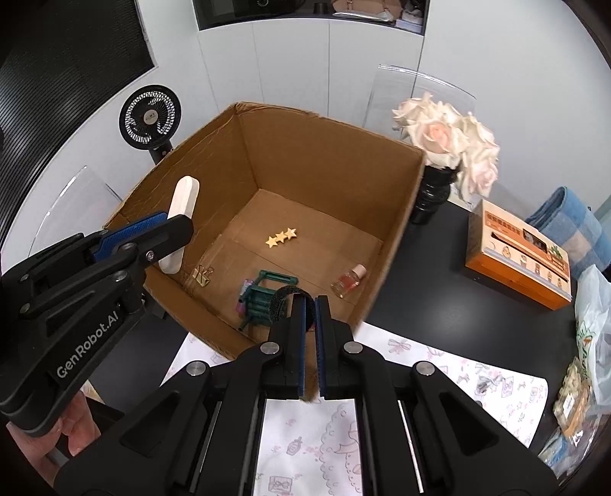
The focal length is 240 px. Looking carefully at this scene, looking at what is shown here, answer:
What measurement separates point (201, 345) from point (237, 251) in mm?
185

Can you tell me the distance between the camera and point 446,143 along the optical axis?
0.870ft

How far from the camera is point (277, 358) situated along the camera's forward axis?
0.07 m

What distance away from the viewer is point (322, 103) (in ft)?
3.79

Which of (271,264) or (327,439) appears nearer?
(327,439)

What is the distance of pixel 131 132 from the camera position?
0.56 metres

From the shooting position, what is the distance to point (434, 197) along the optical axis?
38.1cm

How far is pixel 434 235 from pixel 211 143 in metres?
0.45

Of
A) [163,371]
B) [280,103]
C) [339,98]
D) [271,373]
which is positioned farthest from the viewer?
[280,103]

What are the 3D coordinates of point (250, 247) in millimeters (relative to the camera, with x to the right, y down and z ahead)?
(-103, 10, 424)

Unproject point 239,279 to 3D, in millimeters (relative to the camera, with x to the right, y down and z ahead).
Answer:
(-117, 65, 394)

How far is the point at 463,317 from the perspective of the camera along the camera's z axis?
0.35 metres

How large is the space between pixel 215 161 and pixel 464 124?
1.360 feet

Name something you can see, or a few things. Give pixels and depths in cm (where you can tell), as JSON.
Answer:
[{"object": "open brown cardboard box", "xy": [325, 160], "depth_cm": 33.3}, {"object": "small green crate", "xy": [262, 298], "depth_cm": 33.7}, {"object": "little glass bottle", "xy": [348, 281]}, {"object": "gold binder clip", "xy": [202, 275], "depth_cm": 39.7}]

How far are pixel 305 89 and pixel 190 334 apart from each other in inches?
50.44

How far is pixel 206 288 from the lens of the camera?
15.25 inches

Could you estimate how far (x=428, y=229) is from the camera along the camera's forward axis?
447 millimetres

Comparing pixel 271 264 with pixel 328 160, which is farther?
pixel 271 264
